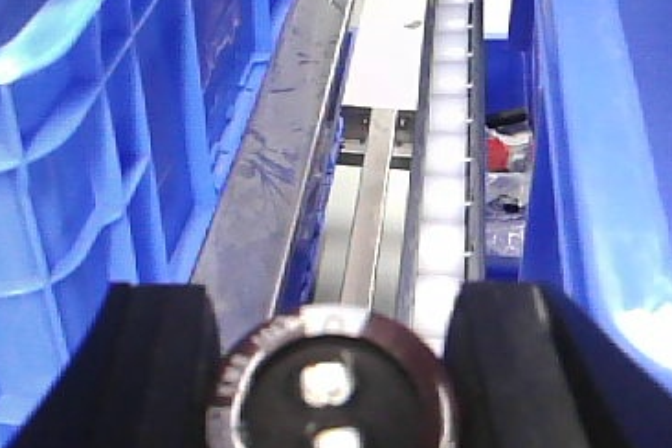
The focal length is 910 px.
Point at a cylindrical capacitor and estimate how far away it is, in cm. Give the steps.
Location: (331, 436)
Edges: (208, 438), (456, 438)
Size in the image = 456 − 208 = 248 px
Physical size ≈ 2.5 cm
Depth = focal length × physical size / size in the image = 910 × 2.5 / 248 = 9.2 cm
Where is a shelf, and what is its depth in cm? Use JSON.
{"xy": [296, 153], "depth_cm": 44.1}
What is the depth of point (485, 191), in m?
0.47
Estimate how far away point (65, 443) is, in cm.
8.4
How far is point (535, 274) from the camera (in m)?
0.28
